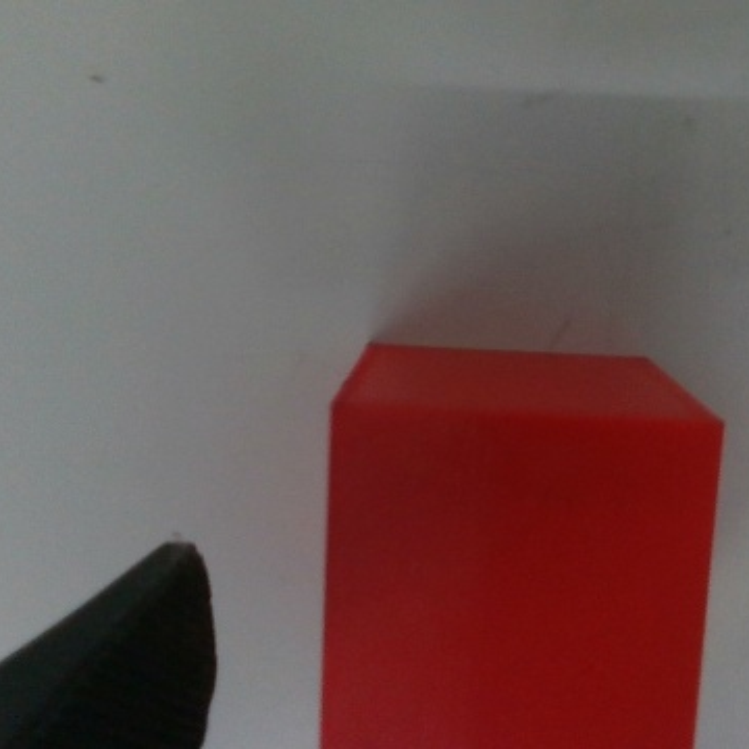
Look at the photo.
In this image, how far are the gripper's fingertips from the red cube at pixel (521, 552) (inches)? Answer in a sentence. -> Distance from the claw tips to the red cube at pixel (521, 552) is estimated at 0.4 in.
